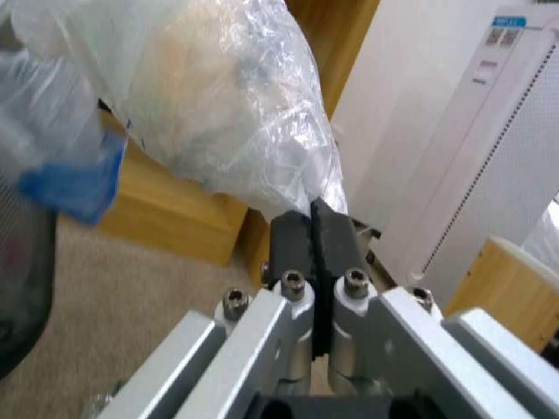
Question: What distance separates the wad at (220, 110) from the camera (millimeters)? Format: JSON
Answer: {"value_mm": 130}

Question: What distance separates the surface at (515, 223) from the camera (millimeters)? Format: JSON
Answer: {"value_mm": 1460}

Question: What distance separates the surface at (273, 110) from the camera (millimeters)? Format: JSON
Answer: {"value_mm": 135}

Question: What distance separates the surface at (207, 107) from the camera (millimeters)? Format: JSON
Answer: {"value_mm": 129}

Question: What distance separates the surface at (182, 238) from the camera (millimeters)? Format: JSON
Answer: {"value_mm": 755}

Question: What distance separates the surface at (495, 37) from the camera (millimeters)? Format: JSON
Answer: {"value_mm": 1290}

